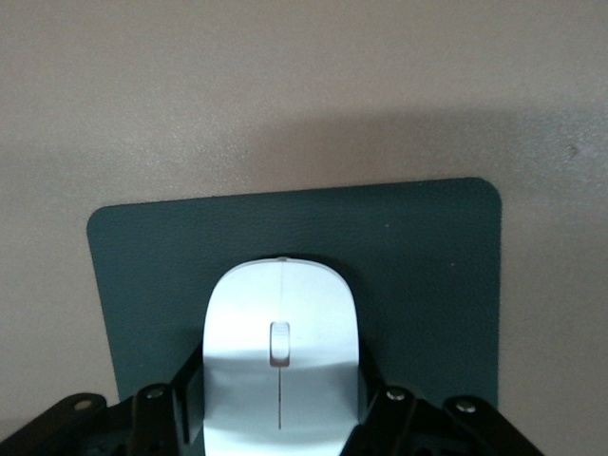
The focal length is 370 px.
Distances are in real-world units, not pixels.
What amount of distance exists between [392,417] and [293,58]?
0.123 metres

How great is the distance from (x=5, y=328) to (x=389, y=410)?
0.169 meters

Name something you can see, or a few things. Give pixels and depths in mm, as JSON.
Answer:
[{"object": "white mouse", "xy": [280, 314], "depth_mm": 134}]

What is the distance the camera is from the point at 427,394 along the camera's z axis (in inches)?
6.11

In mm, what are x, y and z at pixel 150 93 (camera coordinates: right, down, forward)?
(-60, -53, 140)

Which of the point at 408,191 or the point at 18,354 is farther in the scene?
the point at 18,354

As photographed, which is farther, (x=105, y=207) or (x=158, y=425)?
(x=105, y=207)

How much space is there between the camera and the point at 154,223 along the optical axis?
0.490ft

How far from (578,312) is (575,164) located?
58 mm

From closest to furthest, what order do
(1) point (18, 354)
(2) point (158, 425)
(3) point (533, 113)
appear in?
(2) point (158, 425) < (3) point (533, 113) < (1) point (18, 354)

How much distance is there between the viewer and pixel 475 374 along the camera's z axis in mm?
152

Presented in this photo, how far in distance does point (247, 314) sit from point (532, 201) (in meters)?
0.115

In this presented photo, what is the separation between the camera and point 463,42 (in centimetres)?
13.0

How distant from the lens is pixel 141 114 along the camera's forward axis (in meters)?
0.142

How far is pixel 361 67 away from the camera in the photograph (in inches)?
5.27

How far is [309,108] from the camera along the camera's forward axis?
0.138 meters

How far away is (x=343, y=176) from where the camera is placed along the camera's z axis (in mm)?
141

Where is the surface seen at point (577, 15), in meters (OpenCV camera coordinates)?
(0.093, -0.075, 0.126)
